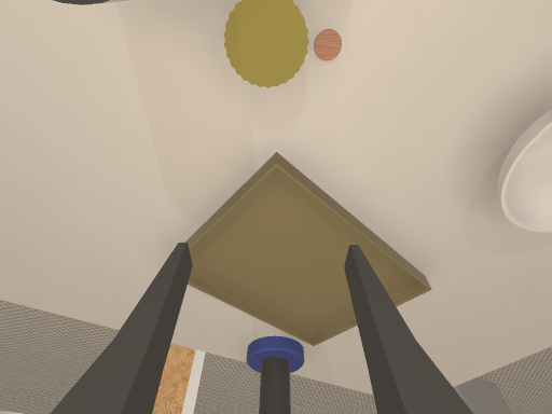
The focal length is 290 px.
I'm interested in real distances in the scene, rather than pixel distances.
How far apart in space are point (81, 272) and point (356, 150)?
1.115 feet

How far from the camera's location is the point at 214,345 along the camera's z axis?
44.8cm

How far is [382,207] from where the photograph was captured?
0.276 m

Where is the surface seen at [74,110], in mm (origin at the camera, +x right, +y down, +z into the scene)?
(-155, -74, 220)

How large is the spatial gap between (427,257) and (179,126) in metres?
0.288

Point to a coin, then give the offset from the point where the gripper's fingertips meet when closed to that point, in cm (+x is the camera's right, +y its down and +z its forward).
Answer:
[328, 44], offset (3.8, -12.8, 6.7)

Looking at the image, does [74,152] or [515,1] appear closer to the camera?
[515,1]

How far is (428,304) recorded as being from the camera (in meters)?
0.374

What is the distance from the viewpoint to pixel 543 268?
0.329m

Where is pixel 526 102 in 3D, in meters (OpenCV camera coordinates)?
(0.187, -0.078, 0.214)

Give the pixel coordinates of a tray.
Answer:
(291, 256)

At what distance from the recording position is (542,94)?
0.688 ft

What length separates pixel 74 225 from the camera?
295mm

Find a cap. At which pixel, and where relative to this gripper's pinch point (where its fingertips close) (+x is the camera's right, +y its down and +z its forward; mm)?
(266, 41), offset (-2, -118, 45)

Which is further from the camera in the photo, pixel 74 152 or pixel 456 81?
pixel 74 152

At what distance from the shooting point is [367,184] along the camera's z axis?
0.260m

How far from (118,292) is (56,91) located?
0.252 m

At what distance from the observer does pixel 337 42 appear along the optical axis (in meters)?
0.189

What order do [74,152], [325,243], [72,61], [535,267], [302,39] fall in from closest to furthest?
1. [302,39]
2. [72,61]
3. [74,152]
4. [325,243]
5. [535,267]

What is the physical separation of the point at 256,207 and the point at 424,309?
0.916 ft
